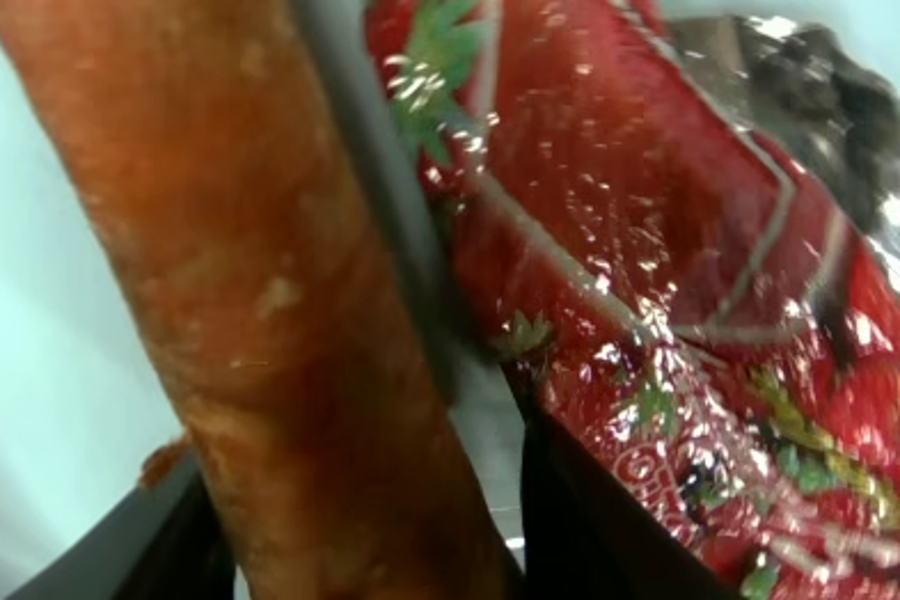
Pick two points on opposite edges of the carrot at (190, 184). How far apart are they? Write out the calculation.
Real size ≈ 2.4 cm
Endpoints: (97, 229), (329, 119)
Size in pixels = sqrt((329 - 97)^2 + (229 - 119)^2) = 257 px
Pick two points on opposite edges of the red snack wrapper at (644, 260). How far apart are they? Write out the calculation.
Real size ≈ 4.3 cm
Endpoints: (500, 352), (796, 165)
Size in pixels = sqrt((796 - 500)^2 + (352 - 165)^2) = 350 px
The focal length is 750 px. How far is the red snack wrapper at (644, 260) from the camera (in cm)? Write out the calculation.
Depth = focal length * real size / size in pixels = 750 * 4.3 / 350 = 9.2 cm
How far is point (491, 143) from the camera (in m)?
0.086
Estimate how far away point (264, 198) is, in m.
0.069
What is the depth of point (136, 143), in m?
0.065
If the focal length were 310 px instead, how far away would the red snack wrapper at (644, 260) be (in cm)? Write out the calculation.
Depth = focal length * real size / size in pixels = 310 * 4.3 / 350 = 3.8 cm
